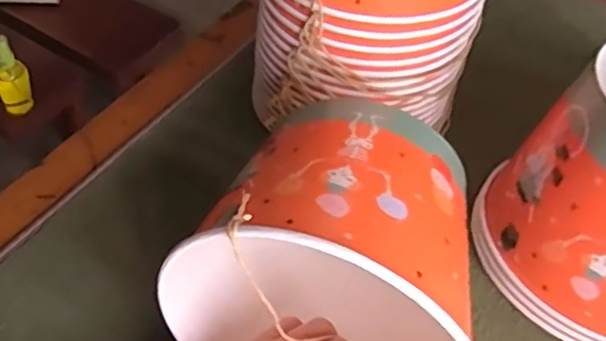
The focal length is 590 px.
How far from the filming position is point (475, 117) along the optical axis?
64.8cm

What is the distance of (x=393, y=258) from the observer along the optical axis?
275mm

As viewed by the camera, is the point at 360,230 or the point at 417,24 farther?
the point at 417,24

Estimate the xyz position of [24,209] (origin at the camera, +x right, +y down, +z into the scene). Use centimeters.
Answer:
(-22.3, 3.2, 44.2)

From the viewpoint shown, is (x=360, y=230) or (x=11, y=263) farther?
(x=11, y=263)

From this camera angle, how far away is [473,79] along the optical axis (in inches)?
26.28

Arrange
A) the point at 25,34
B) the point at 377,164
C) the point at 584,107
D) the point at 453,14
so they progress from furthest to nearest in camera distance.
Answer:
the point at 25,34
the point at 453,14
the point at 584,107
the point at 377,164

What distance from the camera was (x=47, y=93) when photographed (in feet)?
2.63

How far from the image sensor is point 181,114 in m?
0.52

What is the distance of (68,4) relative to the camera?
94.4 centimetres

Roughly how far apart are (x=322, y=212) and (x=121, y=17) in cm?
75.7

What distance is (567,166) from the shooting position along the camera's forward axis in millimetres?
384

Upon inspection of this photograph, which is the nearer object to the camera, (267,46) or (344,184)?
(344,184)

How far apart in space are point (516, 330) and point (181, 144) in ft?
0.91

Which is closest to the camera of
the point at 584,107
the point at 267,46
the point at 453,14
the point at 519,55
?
the point at 584,107

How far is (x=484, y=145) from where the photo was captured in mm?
631

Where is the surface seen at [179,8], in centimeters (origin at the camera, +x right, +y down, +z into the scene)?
(-22.9, -29.9, 105.0)

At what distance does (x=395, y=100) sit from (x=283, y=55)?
8.9cm

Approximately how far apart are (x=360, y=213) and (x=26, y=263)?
10.47 inches

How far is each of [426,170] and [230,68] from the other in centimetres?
27.8

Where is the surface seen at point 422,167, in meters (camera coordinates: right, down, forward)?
(0.061, -0.002, 0.336)

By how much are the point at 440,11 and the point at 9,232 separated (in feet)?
1.15

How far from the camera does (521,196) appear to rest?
0.42m
